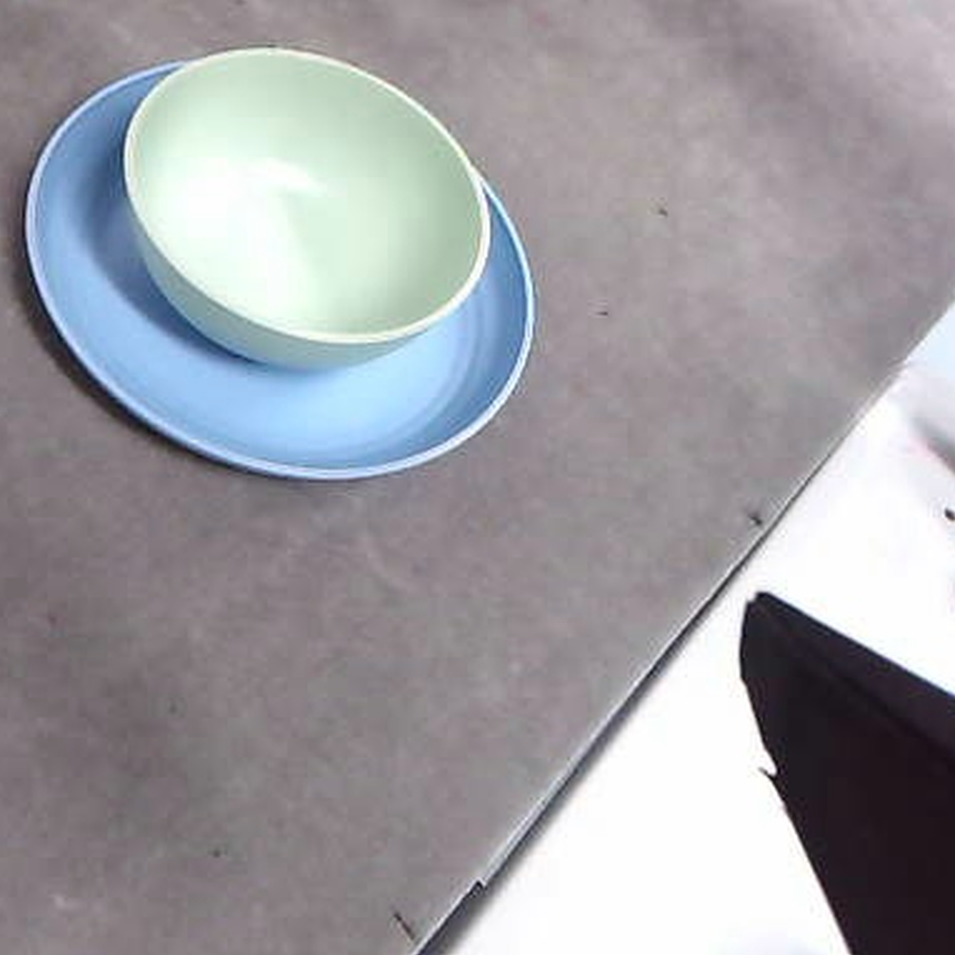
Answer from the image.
Which of the blue plate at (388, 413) and the bowl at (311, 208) is closer to the fingertips?
Answer: The blue plate
